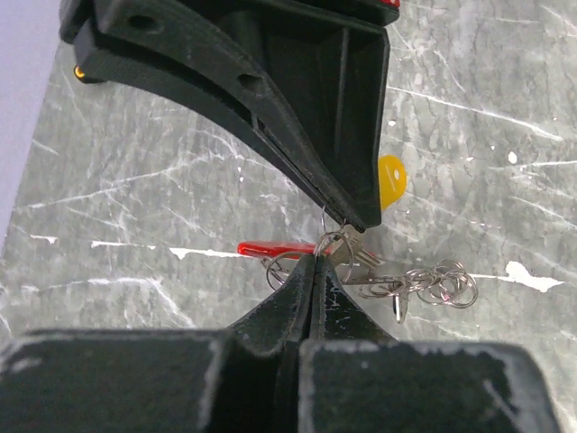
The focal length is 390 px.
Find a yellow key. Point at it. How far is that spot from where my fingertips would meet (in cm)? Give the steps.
Where the fingertips would meet: pixel (318, 264), depth ≈ 14.9 cm
Yellow key: pixel (392, 175), depth ≈ 18.7 cm
Forward = object depth − fingertip depth = 18.7 − 14.9 = 3.8 cm
Right of the fingertips ≈ 3.4 cm
Down from the fingertips ≈ -3.8 cm
Straight-line distance = √(forward² + right² + down²) = √(3.8² + 3.4² + (-3.8)²) = 6.4 cm
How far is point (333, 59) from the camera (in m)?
0.144
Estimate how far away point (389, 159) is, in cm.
18.7
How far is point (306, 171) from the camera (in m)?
0.148
